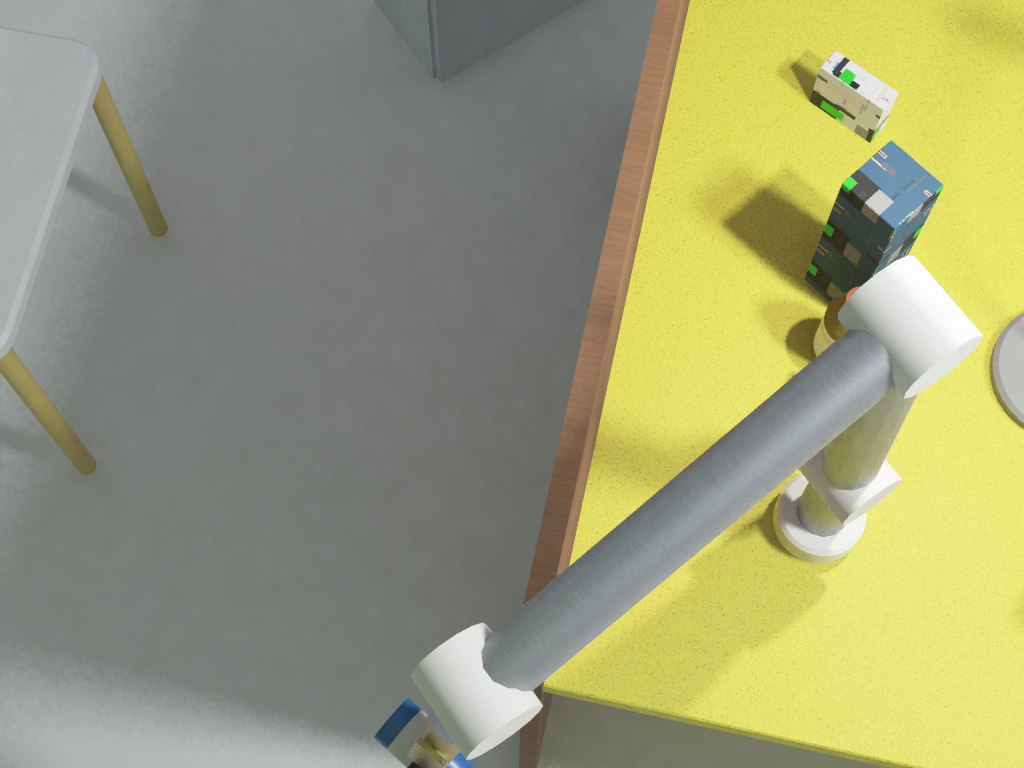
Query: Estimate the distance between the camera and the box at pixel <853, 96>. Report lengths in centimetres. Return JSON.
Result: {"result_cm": 174}
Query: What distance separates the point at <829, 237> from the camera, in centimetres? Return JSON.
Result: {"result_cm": 162}
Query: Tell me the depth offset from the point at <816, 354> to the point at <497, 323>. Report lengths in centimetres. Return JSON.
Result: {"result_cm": 70}
